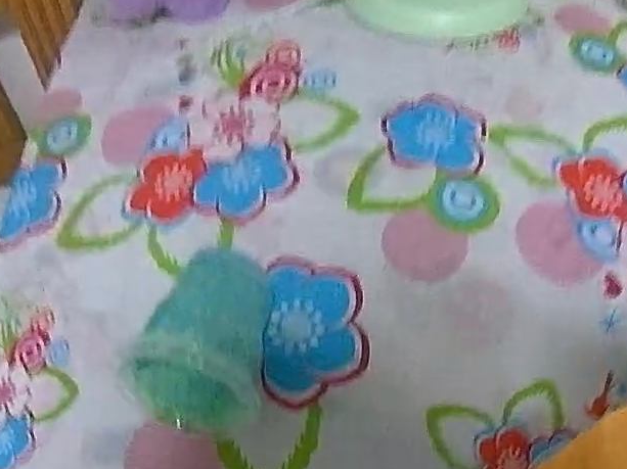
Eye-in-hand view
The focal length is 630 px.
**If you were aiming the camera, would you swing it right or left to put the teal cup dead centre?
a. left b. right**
a

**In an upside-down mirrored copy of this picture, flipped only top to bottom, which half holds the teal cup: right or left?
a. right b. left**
b

